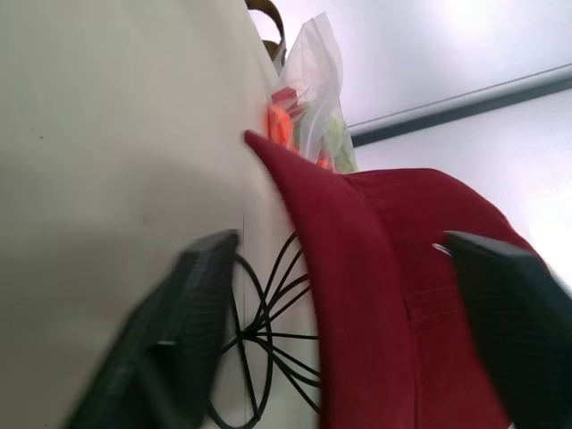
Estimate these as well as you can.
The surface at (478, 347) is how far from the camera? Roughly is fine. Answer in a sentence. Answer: That's 86 millimetres.
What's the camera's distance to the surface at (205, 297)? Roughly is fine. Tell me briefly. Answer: Depth: 71 millimetres.
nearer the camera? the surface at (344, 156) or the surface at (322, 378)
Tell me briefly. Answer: Going with the surface at (322, 378).
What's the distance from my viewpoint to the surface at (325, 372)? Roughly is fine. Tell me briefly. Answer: Maybe 79 millimetres.
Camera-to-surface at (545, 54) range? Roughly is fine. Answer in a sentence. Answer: It's roughly 778 millimetres from the lens.
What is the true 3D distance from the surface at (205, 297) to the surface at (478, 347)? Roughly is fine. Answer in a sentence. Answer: I'd say 68 millimetres.
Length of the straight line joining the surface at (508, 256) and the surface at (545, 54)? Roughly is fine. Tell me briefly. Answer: Close to 960 millimetres.
